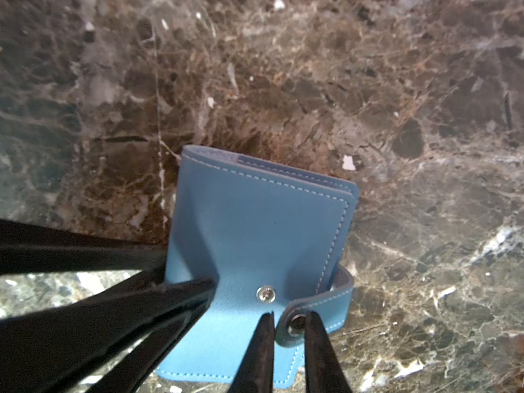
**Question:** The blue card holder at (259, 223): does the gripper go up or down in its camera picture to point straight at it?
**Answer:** up

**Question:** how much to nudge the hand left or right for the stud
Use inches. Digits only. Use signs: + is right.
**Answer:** -0.3

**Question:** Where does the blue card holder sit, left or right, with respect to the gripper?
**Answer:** left

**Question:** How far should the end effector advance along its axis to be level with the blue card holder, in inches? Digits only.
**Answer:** 0.8

